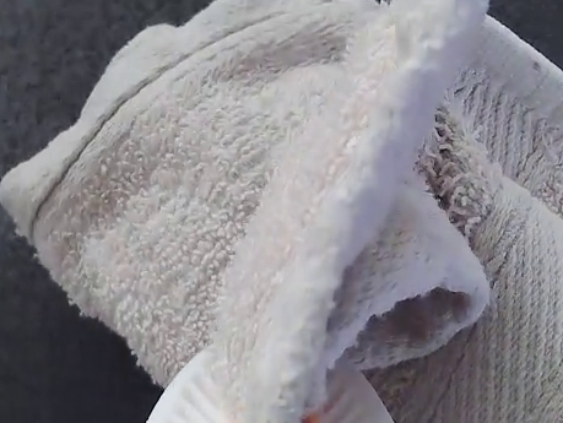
**Is point <52, 385> nearer the camera than point <58, 64> is? (yes/no)**
Yes

**Camera distance of point <113, 30>?**
About 8.4 inches

**How far away from the viewer does point <101, 23> sit?**
About 8.5 inches

**distance point <72, 26> and point <58, 64>**
About 0.6 inches

**How far do you reckon point <126, 33> is from point <52, 385>?**
About 4.5 inches

**Point <3, 330> is how far from the camera?**
About 7.8 inches

**Checking: how far is point <126, 33> from my camera right now?**
About 8.3 inches

**What's the straight distance from point <3, 330> over to point <101, 23>?**
About 4.2 inches

